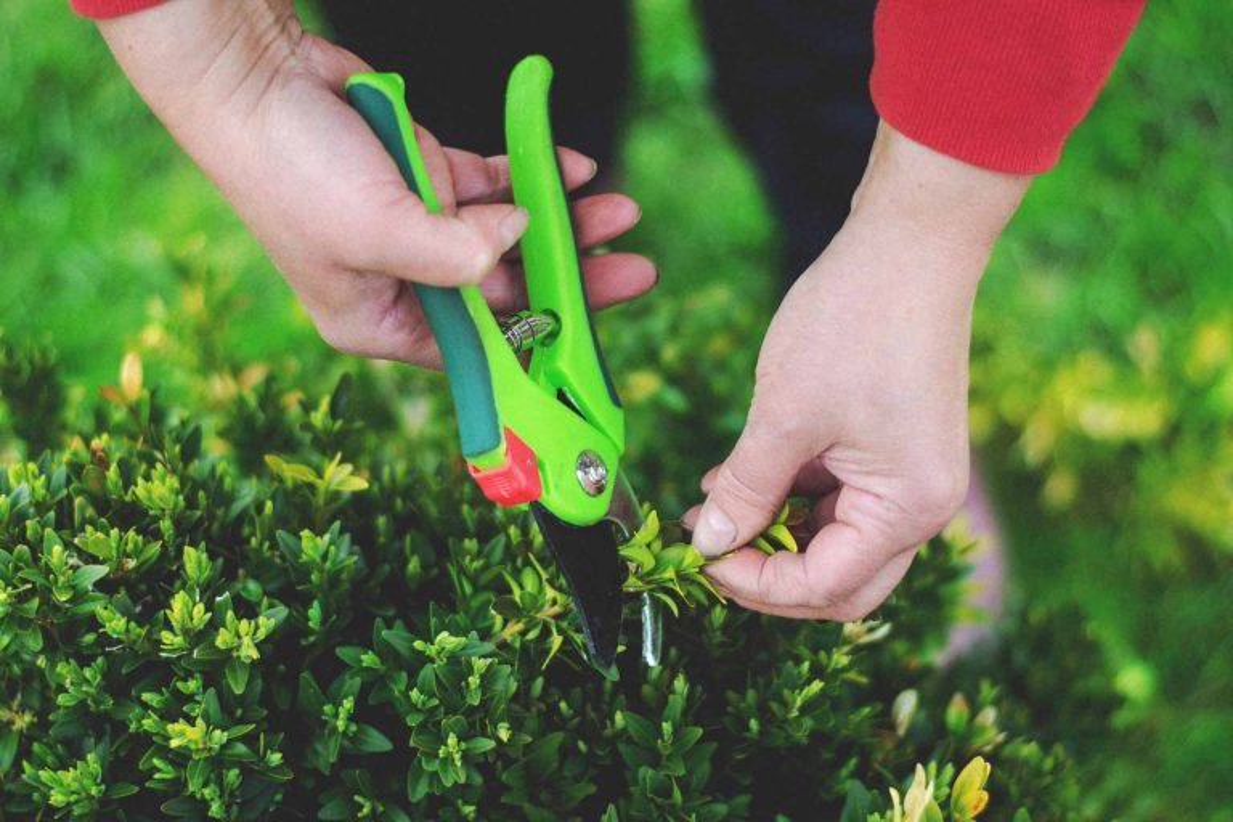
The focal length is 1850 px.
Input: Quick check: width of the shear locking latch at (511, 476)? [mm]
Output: 19
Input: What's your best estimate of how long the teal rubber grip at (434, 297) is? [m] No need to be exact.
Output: 0.12
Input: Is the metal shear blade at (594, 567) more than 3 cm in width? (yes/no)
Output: no
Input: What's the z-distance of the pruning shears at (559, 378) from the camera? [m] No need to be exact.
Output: 0.61
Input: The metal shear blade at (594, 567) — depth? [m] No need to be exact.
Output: 0.56
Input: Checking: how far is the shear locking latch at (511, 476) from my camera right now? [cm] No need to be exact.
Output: 55
